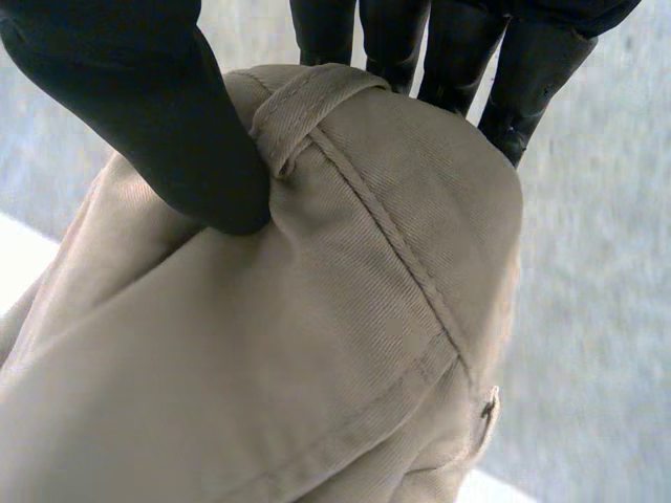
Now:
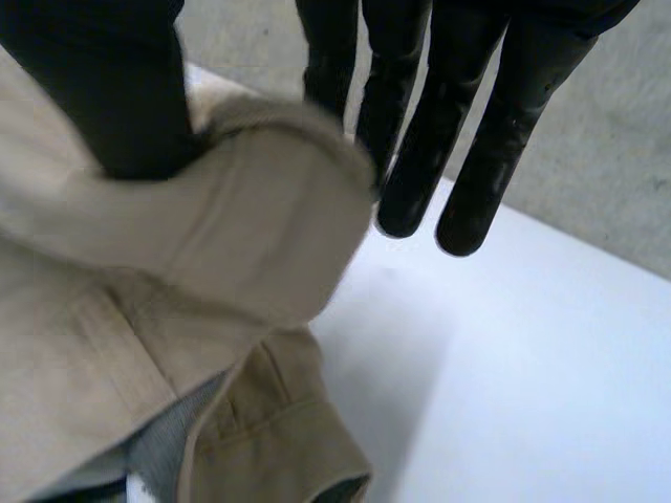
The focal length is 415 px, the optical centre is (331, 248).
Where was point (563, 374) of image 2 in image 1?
out of view
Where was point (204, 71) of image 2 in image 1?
[47, 242]
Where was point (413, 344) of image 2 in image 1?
out of view
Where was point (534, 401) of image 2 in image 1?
out of view
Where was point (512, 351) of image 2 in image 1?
out of view
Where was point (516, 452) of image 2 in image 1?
out of view
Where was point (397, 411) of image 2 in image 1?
out of view
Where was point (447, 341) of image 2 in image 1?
out of view
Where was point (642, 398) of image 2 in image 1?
out of view
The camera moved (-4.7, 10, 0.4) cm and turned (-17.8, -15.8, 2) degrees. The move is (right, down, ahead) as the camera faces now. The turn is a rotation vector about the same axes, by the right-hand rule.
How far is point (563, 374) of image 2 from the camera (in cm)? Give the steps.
Match in image 1: out of view, so can't triangulate
Depth by eye ≈ 28.9 cm
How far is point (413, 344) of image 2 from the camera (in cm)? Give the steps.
Match in image 1: out of view, so can't triangulate
Depth by eye ≈ 26.8 cm
